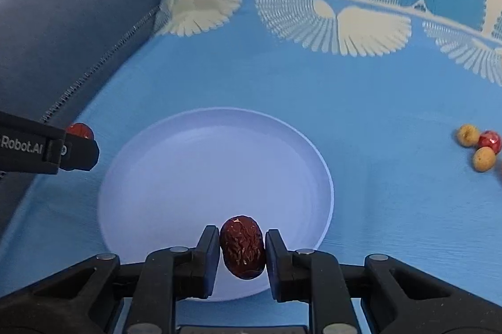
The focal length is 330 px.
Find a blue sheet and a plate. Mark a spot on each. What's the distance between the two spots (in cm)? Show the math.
Blue sheet: at (383, 117), depth ≈ 35.9 cm
Plate: at (202, 167), depth ≈ 31.2 cm
Offset in the image plane ≈ 20.7 cm
Depth offset = 35.9 − 31.2 = 4.7 cm
Straight-line distance = √(offset in the image plane² + depth offset²) = √(20.7² + 4.7²) = 21.2 cm
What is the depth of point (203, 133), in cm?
33.5
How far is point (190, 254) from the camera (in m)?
0.099
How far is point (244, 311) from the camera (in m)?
0.225
